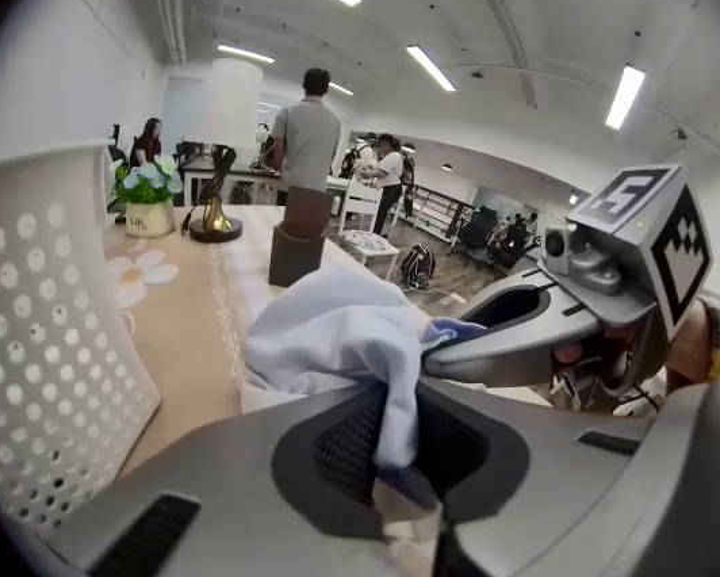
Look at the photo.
**does the spot at pixel (x=574, y=228) exceed 50 millimetres in distance from the camera**
Yes.

**Depth reading at the spot at pixel (x=547, y=342)?**
Approx. 79 millimetres.

**Is the spot at pixel (x=574, y=350) nearer to the camera than the spot at pixel (x=360, y=202), or the other way round?**
The spot at pixel (x=574, y=350).

**Which one is closer up, the spot at pixel (x=405, y=271) or the spot at pixel (x=301, y=216)?**
The spot at pixel (x=301, y=216).

**If I'm looking through this camera, how far away is the spot at pixel (x=223, y=249)?**
Approx. 397 millimetres.

